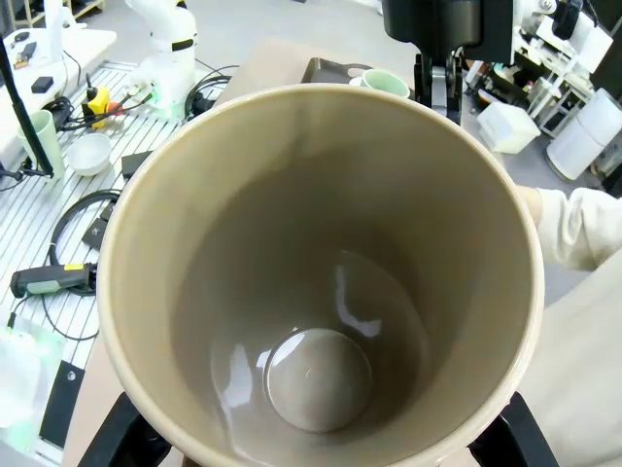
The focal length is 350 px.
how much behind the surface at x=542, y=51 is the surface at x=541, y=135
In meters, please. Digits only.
0.52
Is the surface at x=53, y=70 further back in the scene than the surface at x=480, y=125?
No.
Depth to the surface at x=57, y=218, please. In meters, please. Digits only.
0.61
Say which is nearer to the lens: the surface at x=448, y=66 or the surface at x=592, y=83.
surface at x=448, y=66
